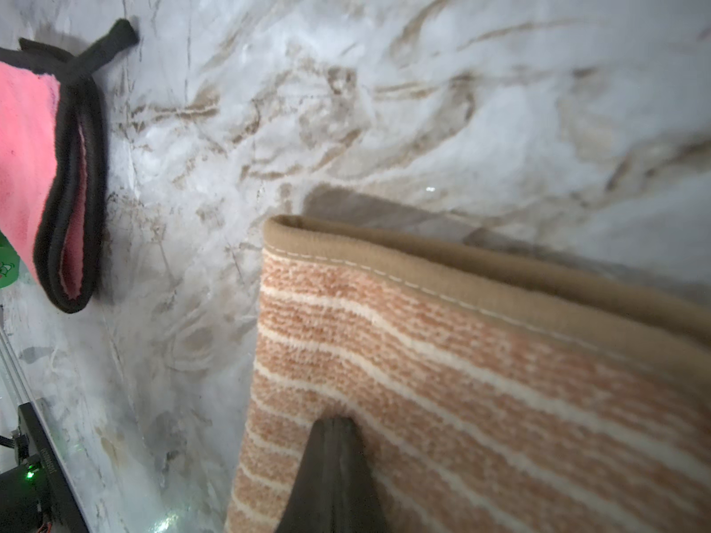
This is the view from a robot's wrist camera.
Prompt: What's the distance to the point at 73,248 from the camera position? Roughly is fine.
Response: 18 centimeters

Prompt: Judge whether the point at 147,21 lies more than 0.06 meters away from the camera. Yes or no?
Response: Yes

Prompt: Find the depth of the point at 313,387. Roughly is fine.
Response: 10 centimeters

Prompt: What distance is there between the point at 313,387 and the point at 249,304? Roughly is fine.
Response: 4 centimeters

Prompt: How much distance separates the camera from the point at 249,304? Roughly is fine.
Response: 12 centimeters

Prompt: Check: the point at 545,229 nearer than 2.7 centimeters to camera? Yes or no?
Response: No

